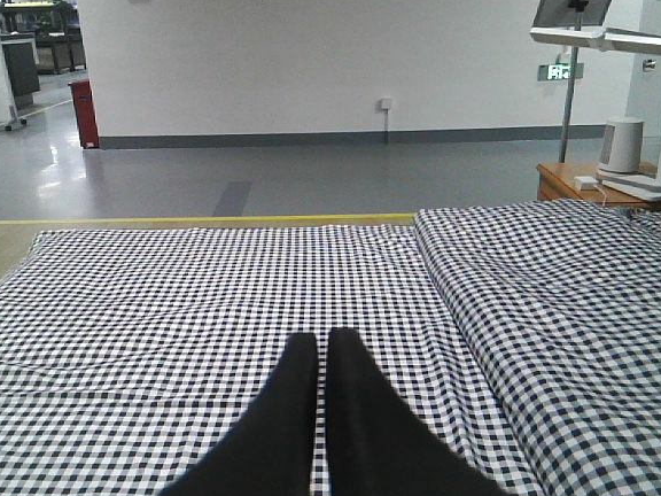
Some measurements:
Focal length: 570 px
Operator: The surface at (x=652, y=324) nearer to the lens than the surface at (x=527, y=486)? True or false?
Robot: False.
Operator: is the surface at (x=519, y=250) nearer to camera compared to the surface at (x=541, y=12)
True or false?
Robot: True.
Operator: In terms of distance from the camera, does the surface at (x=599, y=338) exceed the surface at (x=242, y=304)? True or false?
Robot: False.
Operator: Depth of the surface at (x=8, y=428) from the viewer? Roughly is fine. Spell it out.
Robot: Seven hundred ninety-nine millimetres.
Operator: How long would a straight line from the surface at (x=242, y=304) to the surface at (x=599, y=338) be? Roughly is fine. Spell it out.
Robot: Six hundred twenty-nine millimetres.
